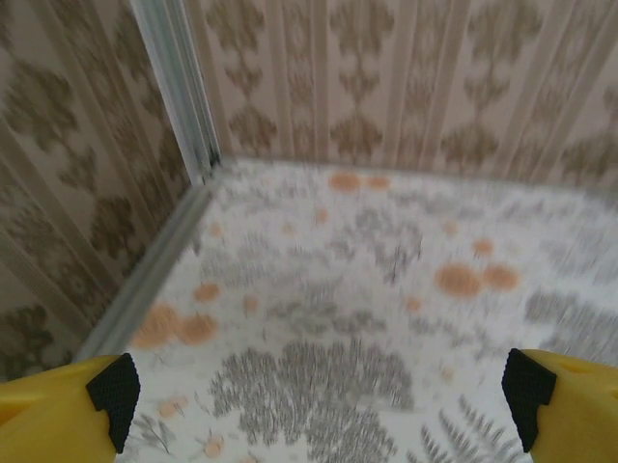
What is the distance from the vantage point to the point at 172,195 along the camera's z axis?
1.684 ft

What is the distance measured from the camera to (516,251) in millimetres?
377

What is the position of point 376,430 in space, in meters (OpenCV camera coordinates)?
(0.046, 0.142, 0.267)

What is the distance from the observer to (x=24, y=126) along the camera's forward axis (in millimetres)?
294

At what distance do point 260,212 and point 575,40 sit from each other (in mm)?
367

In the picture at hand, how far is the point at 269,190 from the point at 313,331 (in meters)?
0.200

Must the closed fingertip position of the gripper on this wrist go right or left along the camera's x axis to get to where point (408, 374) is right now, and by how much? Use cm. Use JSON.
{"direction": "right", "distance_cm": 7.4}

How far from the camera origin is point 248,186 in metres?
0.468

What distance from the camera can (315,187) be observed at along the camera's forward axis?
0.461m

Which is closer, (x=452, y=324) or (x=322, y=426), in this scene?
(x=322, y=426)

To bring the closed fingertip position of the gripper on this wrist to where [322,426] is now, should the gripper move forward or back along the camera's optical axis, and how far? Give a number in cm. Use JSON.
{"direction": "forward", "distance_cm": 17.7}

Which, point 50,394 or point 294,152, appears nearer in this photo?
point 50,394

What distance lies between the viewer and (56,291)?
1.121 ft

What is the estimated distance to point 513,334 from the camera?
0.314 meters

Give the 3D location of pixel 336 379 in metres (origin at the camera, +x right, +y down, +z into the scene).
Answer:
(0.019, 0.116, 0.294)

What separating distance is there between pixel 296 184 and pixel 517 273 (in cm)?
26.1

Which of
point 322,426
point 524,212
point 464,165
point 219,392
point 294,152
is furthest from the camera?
point 294,152

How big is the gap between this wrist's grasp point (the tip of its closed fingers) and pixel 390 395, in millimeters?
218

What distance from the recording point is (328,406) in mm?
281

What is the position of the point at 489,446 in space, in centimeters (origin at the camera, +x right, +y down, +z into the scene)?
(12.2, 14.8, 25.7)

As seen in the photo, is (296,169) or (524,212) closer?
(524,212)

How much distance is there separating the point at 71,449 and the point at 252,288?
11.34 inches

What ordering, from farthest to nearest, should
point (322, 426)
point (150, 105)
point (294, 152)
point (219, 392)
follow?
1. point (294, 152)
2. point (150, 105)
3. point (219, 392)
4. point (322, 426)

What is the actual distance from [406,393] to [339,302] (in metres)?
0.095

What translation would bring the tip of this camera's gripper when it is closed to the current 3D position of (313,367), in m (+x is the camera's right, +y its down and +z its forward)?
(-0.001, 0.074, 0.209)

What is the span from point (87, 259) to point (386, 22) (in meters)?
0.393

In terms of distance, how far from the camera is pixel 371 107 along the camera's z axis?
46.3cm
